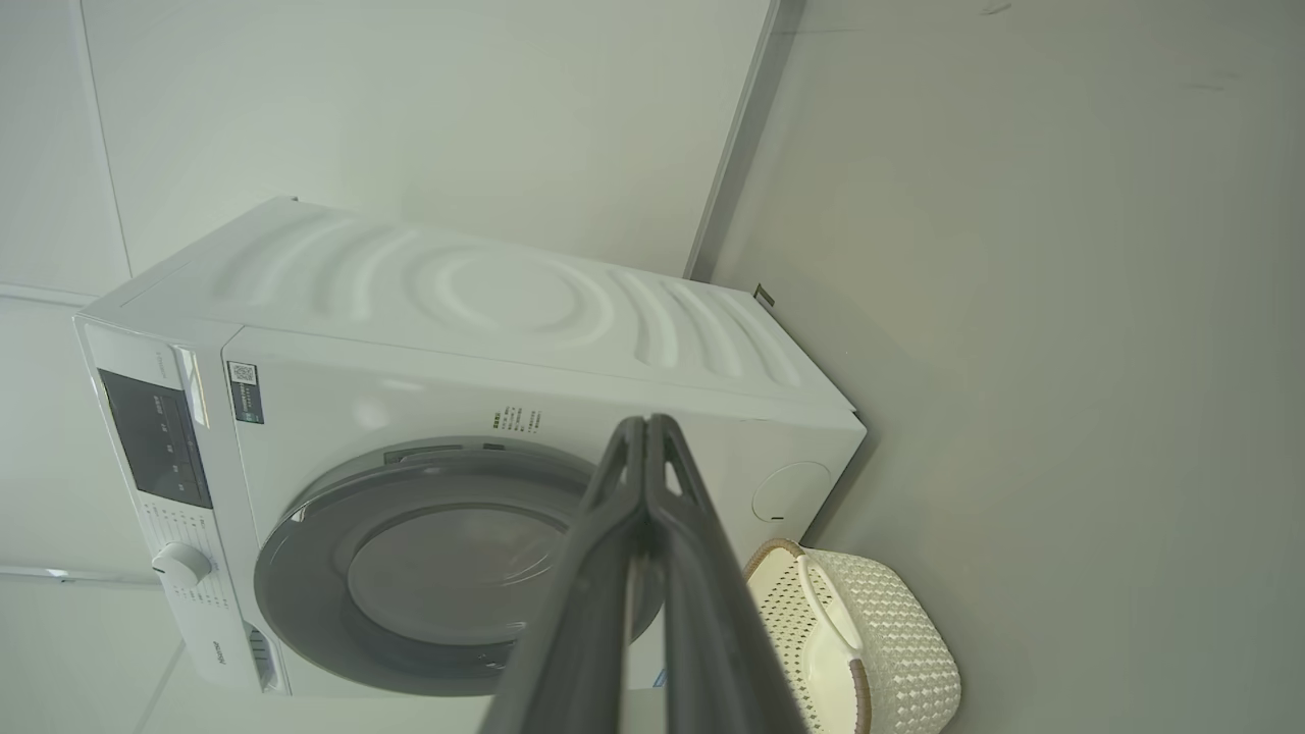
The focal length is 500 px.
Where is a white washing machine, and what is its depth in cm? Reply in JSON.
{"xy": [373, 378], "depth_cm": 44.7}
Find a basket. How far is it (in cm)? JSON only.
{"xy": [863, 653], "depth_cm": 44.0}
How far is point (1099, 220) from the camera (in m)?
0.421
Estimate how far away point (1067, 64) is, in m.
0.468
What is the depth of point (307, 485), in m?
0.496
